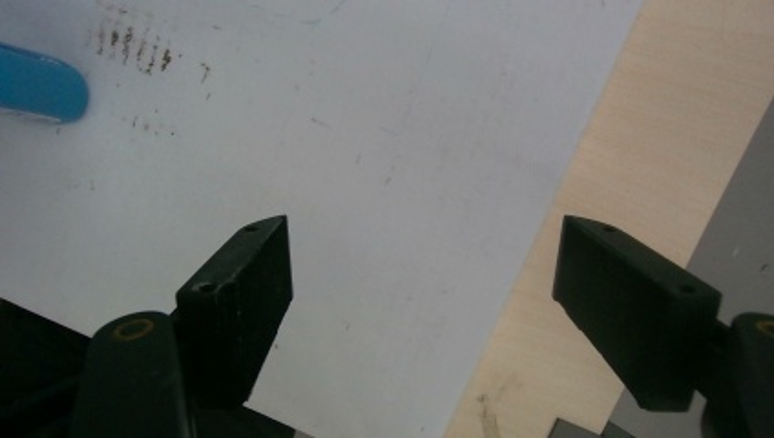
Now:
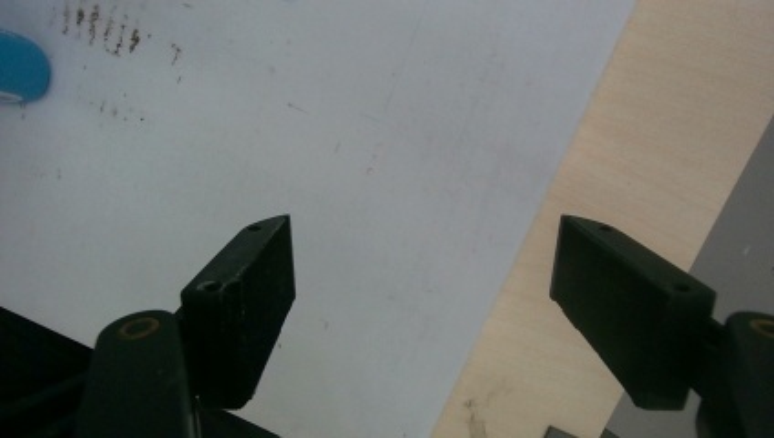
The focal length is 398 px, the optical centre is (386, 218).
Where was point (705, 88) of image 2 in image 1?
[696, 103]
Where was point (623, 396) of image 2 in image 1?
[626, 392]
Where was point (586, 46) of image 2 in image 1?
[588, 65]
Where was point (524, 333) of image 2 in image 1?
[533, 330]
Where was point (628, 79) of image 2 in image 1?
[626, 95]
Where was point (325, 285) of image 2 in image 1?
[347, 288]
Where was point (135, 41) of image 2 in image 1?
[167, 60]
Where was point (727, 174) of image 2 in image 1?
[717, 181]
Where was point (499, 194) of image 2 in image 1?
[509, 201]
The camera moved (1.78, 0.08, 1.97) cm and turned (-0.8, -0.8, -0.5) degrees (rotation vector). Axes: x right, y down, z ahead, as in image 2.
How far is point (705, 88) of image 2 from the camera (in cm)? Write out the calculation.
Match in image 1: (696, 103)
Lens distortion: small
With the camera's turn undone = (696, 103) rotated by (0.8, 0.8, 0.5) degrees = (707, 98)
Disparity in y = 98 - 88 = 10 px
Pixels from centre = 98 - 218 = -120 px
Depth = (focal length * move down - pixels from centre * move ahead) / disparity = (398 * 0.08 - (-120) * 1.97) / 10 = (31.84 - (-236.4)) / 10 = 268.24 / 10 = 26.8 cm
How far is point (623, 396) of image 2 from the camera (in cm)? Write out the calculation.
Match in image 1: (626, 392)
Lens distortion: small
With the camera's turn undone = (626, 392) rotated by (0.8, 0.8, 0.5) degrees = (631, 389)
Disparity in x = 631 - 623 = 8 px, too small to triangulate
Depth by eye ~ 29.7 cm
